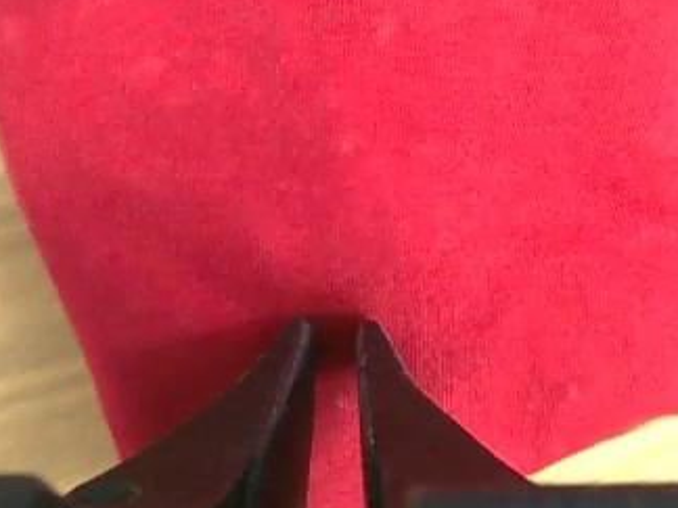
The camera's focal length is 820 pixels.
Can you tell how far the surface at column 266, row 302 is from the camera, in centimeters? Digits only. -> 14.3
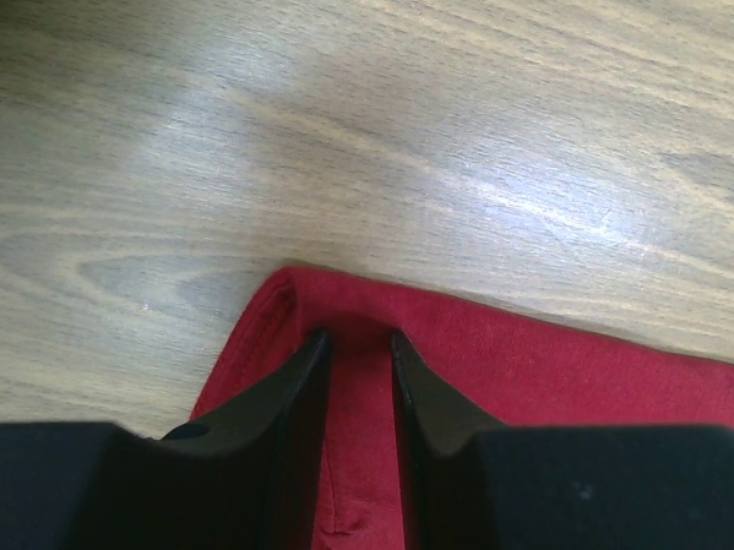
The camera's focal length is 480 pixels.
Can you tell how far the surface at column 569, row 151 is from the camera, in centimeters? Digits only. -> 14.9
